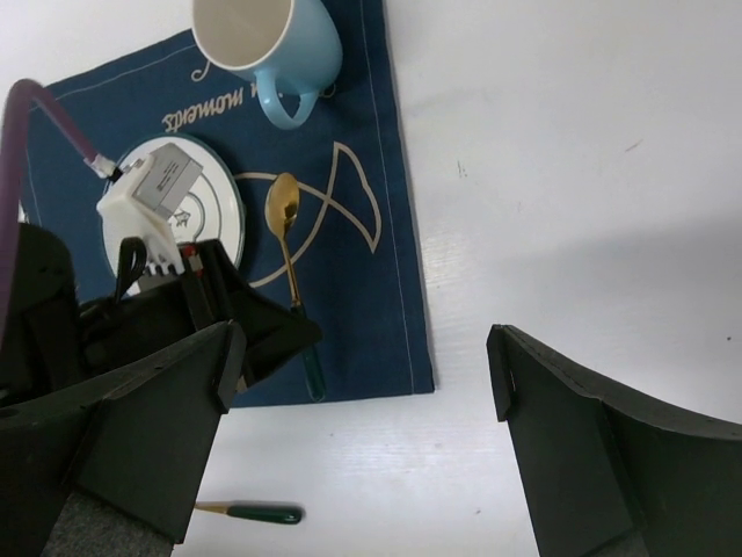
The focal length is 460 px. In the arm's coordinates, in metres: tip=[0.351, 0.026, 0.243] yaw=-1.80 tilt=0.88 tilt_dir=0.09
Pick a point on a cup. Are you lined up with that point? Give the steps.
Cup: at (290, 63)
Going straight down, the gripper lands at: (478, 286)
Error right in the image ≈ -0.116 m
Error up in the image ≈ 0.158 m
Image right, in the arm's axes = (cos(yaw), sin(yaw)) = (cos(-1.80), sin(-1.80)) = (-0.227, -0.974)
Image up, in the arm's axes = (-sin(yaw), cos(yaw)) = (0.974, -0.227)
Move = error right × image right + error up × image up = -0.116 × (-0.227, -0.974) + 0.158 × (0.974, -0.227) = (0.180, 0.077) m
Target = tip + move = (0.351, 0.026) + (0.180, 0.077) = (0.531, 0.103) m
Distance to move = √(0.180² + 0.077²) = 0.196 m
Lined up (within 0.02 m)? 0.196 ≥ 0.02, so no
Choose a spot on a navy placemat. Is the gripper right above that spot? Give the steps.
Navy placemat: at (356, 267)
Going straight down, the gripper lands at: (478, 286)
Error right in the image ≈ -0.103 m
Error up in the image ≈ 0.014 m
Image right, in the arm's axes = (cos(yaw), sin(yaw)) = (cos(-1.80), sin(-1.80)) = (-0.227, -0.974)
Image up, in the arm's axes = (-sin(yaw), cos(yaw)) = (0.974, -0.227)
Move = error right × image right + error up × image up = -0.103 × (-0.227, -0.974) + 0.014 × (0.974, -0.227) = (0.037, 0.097) m
Target = tip + move = (0.351, 0.026) + (0.037, 0.097) = (0.388, 0.123) m
Distance to move = √(0.037² + 0.097²) = 0.104 m
Lined up (within 0.02 m)? 0.104 ≥ 0.02, so no
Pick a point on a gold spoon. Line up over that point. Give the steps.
Gold spoon: at (282, 202)
Going straight down, the gripper lands at: (478, 286)
Error right in the image ≈ -0.146 m
Error up in the image ≈ 0.066 m
Image right, in the arm's axes = (cos(yaw), sin(yaw)) = (cos(-1.80), sin(-1.80)) = (-0.227, -0.974)
Image up, in the arm's axes = (-sin(yaw), cos(yaw)) = (0.974, -0.227)
Move = error right × image right + error up × image up = -0.146 × (-0.227, -0.974) + 0.066 × (0.974, -0.227) = (0.097, 0.127) m
Target = tip + move = (0.351, 0.026) + (0.097, 0.127) = (0.448, 0.153) m
Distance to move = √(0.097² + 0.127²) = 0.160 m
Lined up to begin with (within 0.02 m)? 0.160 ≥ 0.02, so no
